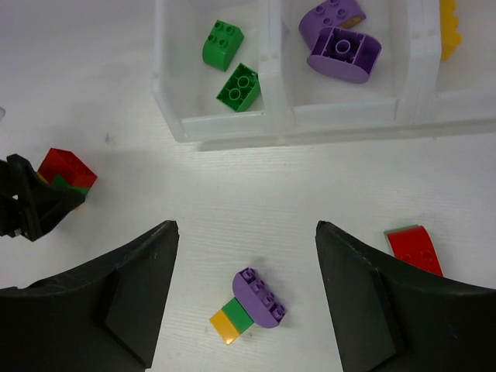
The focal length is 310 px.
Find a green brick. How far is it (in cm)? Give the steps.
Pixel: (233, 309)
Edges: (228, 303), (247, 329)
Size in pixels = sqrt((247 - 228)**2 + (329 - 303)**2) = 32 px
Physical size ~ 3.1 cm
Distance = focal length * physical size / size in pixels = 310 * 3.1 / 32 = 30.0 cm
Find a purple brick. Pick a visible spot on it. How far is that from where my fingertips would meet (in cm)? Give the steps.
Where the fingertips would meet: at (245, 227), depth ~ 14.9 cm
Purple brick: at (256, 297), depth ~ 29.8 cm
Ahead = object depth - fingertip depth = 29.8 - 14.9 = 14.9 cm
Right of the fingertips ~ 1.1 cm
Down from the fingertips ~ 9.0 cm
Straight-line distance = sqrt(ahead**2 + right**2 + down**2) = sqrt(14.9**2 + 1.1**2 + 9.0**2) = 17.4 cm
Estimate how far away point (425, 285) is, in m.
0.069
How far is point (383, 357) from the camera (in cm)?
7.5
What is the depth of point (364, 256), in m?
0.095
